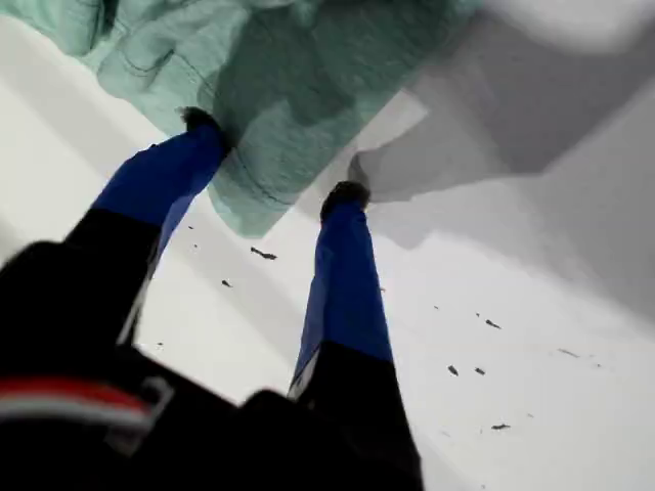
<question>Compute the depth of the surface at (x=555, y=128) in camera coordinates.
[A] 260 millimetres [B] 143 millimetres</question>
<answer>[B] 143 millimetres</answer>
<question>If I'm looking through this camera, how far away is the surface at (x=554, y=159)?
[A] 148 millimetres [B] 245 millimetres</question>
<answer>[A] 148 millimetres</answer>
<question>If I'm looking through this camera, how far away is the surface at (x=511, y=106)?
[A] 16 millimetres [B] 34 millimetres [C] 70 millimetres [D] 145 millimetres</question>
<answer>[D] 145 millimetres</answer>
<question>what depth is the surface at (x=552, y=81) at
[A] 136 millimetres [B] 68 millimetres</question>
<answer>[A] 136 millimetres</answer>
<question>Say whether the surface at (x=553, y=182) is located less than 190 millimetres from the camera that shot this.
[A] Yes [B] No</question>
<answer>[A] Yes</answer>
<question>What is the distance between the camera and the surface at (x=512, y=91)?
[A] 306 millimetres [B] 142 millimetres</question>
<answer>[B] 142 millimetres</answer>
